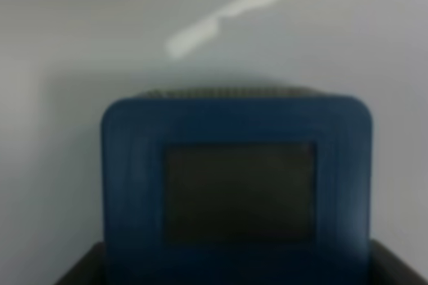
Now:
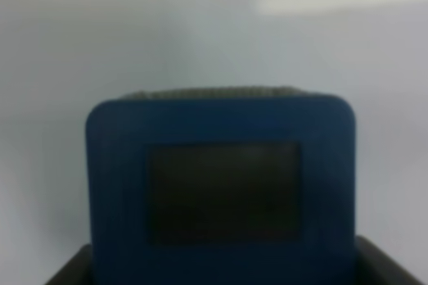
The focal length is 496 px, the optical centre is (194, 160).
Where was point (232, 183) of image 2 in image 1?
moved
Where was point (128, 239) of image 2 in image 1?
moved
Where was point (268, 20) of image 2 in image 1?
out of view
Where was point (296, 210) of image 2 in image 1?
moved
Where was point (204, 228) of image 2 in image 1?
moved
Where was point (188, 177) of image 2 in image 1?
moved
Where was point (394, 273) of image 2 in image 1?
on the gripper
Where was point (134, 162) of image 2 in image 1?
moved
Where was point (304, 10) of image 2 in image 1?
out of view
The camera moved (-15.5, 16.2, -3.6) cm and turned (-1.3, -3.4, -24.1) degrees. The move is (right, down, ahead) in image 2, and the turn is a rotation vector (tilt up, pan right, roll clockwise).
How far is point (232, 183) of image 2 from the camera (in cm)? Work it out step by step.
Match in image 1: it moved, so can't triangulate
Depth ≈ 9.6 cm
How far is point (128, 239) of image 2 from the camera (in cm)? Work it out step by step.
Match in image 1: it moved, so can't triangulate
Depth ≈ 9.7 cm
